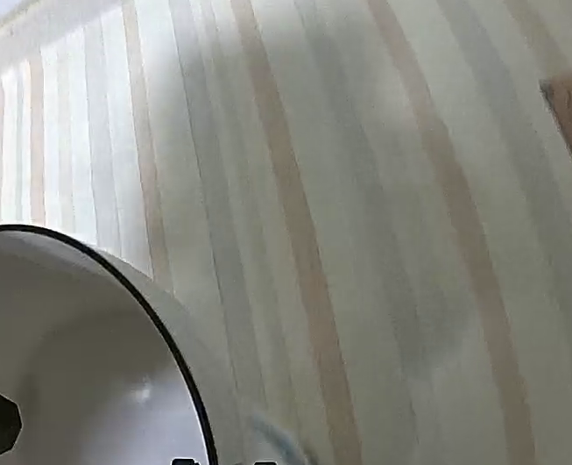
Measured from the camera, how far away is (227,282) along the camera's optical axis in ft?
0.93

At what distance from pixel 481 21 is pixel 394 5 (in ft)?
0.17

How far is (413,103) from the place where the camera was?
0.28 m

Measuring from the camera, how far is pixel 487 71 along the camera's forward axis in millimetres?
267

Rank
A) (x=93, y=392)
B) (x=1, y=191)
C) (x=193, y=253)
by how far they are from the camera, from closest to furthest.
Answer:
(x=93, y=392)
(x=193, y=253)
(x=1, y=191)

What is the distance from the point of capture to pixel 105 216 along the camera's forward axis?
32.4 cm

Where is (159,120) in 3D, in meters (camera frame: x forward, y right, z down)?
(0.331, -0.077, -0.072)

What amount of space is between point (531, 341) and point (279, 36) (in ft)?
0.73

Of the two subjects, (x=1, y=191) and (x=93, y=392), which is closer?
(x=93, y=392)

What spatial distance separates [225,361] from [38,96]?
0.27 metres

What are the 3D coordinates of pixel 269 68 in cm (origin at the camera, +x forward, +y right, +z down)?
(31.3, -0.8, -9.8)

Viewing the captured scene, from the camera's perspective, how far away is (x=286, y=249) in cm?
27.6

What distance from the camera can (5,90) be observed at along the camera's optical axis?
1.325ft

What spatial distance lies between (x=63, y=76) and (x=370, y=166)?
0.821ft

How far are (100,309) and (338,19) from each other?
0.23 metres

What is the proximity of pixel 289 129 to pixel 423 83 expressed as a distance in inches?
3.06

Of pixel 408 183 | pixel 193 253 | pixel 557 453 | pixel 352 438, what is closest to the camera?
pixel 557 453

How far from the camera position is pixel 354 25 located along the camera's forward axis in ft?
0.99

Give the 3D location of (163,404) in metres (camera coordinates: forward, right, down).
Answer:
(0.150, -0.036, 0.050)

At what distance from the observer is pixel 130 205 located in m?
0.32

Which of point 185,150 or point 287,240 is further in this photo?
point 185,150

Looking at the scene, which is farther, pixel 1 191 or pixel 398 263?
pixel 1 191

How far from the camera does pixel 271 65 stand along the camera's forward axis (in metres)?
0.31
